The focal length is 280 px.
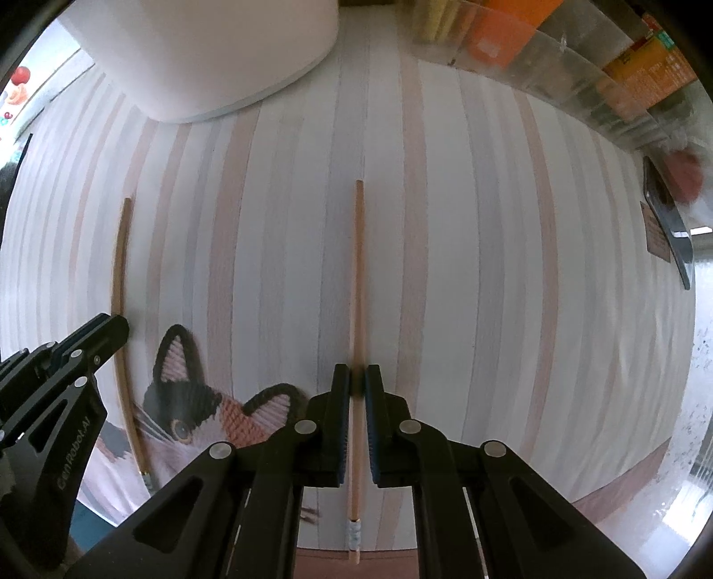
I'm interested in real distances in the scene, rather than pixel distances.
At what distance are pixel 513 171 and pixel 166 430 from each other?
0.24m

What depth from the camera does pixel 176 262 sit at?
0.11 meters

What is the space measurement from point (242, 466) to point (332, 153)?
0.421ft

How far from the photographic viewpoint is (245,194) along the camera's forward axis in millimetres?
114

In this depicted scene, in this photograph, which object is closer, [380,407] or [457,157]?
[380,407]

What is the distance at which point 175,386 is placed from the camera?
114 mm

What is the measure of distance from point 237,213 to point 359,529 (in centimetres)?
17.7

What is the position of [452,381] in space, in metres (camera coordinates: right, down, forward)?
(0.040, 0.036, 0.119)

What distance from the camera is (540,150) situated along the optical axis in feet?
0.39

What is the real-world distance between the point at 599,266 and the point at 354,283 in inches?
5.72

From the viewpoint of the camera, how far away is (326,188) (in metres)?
0.12

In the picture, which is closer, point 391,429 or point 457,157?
point 391,429

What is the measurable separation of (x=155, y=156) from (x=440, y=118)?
164mm

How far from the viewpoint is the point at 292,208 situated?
115mm

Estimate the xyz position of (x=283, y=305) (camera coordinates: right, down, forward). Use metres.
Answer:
(-0.035, 0.001, 0.115)

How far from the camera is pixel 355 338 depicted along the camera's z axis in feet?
0.38

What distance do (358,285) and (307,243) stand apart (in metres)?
0.03

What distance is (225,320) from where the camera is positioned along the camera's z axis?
11.4 centimetres

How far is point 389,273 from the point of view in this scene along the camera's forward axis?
0.386 ft

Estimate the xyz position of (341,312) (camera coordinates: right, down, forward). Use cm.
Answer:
(-1.0, 0.4, 11.6)
